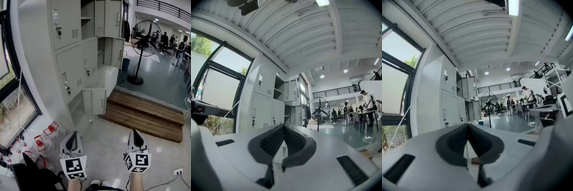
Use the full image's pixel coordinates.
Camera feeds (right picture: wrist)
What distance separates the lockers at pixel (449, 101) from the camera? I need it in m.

roughly 0.545 metres

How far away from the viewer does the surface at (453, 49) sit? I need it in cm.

roughly 128.9 centimetres

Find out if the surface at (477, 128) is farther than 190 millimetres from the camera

no

